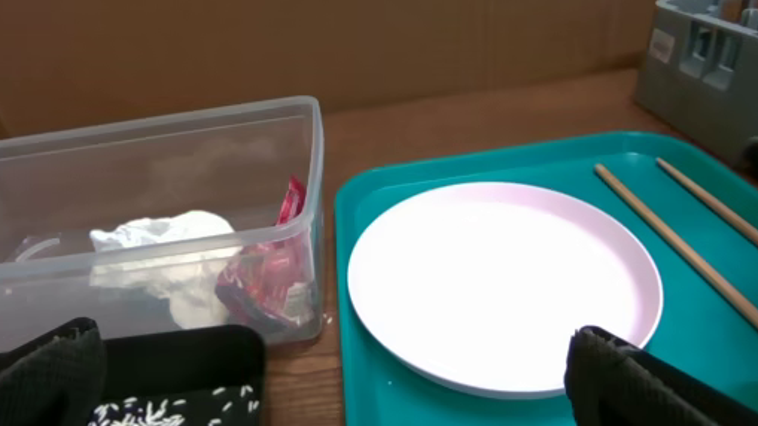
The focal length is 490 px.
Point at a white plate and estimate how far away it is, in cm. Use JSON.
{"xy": [496, 264], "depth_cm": 33.1}
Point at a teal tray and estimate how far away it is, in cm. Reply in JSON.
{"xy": [401, 408], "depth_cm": 25.6}
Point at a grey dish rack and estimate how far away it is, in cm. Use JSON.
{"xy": [725, 81], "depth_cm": 40.0}
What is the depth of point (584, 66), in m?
0.595
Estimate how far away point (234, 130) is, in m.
0.406
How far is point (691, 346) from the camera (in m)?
0.261
